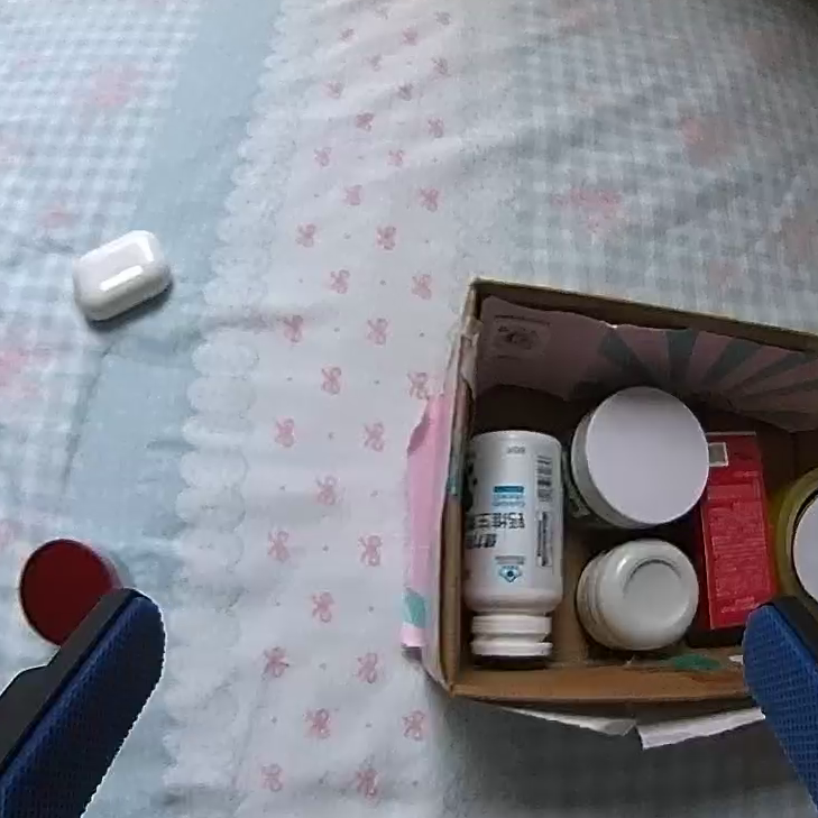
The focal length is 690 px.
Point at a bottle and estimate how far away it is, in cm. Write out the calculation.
Position in the image: (514, 467)
Opposite edges: (513, 430), (513, 659)
Apparent span = 659 - 430 = 229 px
Actual span ~ 10.8 cm
Depth = focal length * actual span / apparent span = 690 * 10.8 / 229 = 32.5 cm
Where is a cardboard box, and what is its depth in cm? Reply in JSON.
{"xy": [540, 356], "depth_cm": 34.4}
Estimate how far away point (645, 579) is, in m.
0.32
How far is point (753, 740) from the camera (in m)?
0.34
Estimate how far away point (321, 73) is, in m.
0.45
